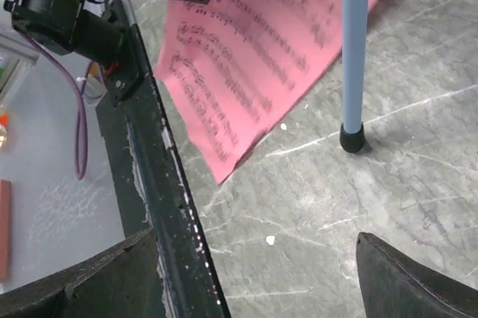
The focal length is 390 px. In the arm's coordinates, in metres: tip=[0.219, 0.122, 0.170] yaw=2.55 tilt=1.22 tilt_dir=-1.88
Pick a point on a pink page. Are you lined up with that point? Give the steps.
Pink page: at (252, 45)
Where the gripper would land if lowered straight down: (402, 265)
Error right in the image ≈ -0.139 m
Error up in the image ≈ 0.238 m
Image right, in the arm's axes = (cos(yaw), sin(yaw)) = (cos(2.55), sin(2.55)) = (-0.830, 0.558)
Image up, in the arm's axes = (-sin(yaw), cos(yaw)) = (-0.558, -0.830)
Move = error right × image right + error up × image up = -0.139 × (-0.830, 0.558) + 0.238 × (-0.558, -0.830) = (-0.017, -0.275) m
Target = tip + move = (0.219, 0.122) + (-0.017, -0.275) = (0.202, -0.153) m
Length of the move = √((-0.017)² + (-0.275)²) = 0.276 m
Lined up (within 0.02 m)? 0.276 ≥ 0.02, so no
